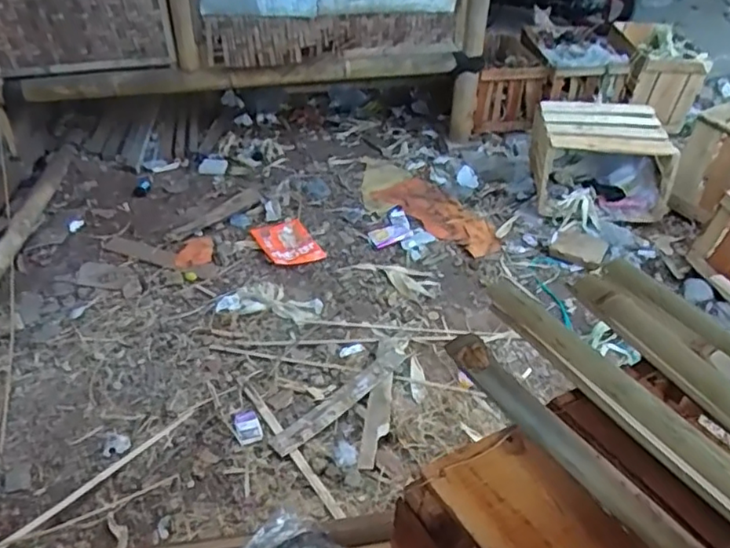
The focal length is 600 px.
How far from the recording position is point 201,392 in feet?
6.00

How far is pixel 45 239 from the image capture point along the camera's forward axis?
7.949 feet

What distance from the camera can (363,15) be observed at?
8.552 feet

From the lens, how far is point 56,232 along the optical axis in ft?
8.04

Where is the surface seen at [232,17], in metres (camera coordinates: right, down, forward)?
(-0.543, -1.051, 2.462)

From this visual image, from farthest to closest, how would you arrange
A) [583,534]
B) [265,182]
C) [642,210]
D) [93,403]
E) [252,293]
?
1. [265,182]
2. [642,210]
3. [252,293]
4. [93,403]
5. [583,534]

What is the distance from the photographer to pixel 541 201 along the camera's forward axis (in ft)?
8.58

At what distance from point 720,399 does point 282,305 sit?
179.3cm

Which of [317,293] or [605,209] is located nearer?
[317,293]

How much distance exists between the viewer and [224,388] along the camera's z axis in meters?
1.85

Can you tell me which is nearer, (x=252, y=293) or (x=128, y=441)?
(x=128, y=441)

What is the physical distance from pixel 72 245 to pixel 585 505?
2.42 metres

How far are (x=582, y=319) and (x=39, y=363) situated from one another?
183.9cm

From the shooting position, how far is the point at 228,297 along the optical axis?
2.18m

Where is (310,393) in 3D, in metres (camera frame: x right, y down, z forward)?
(-0.167, 0.366, 1.835)

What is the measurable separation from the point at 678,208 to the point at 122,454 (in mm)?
2292

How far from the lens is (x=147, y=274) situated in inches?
90.32

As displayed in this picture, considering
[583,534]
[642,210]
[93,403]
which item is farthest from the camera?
[642,210]

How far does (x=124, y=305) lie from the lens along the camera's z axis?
2.15 m

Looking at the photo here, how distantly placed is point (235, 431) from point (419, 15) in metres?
1.96

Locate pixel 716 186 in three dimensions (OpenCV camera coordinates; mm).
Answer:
(1462, -364, 2497)

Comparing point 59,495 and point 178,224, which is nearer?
point 59,495

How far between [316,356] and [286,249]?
608 mm
